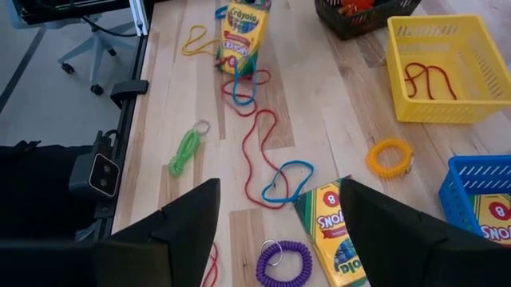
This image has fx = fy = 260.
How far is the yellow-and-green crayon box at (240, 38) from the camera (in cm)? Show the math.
Physical span ~ 6.3 cm
Edge pixels: (221, 34), (261, 44)
Span in the image = sqrt((261 - 221)**2 + (44 - 34)**2) = 41 px
Depth = focal length * physical span / span in the image = 260 * 6.3 / 41 = 40.0 cm
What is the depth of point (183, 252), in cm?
6.8
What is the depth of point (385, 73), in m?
0.381
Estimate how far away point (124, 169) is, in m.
0.349
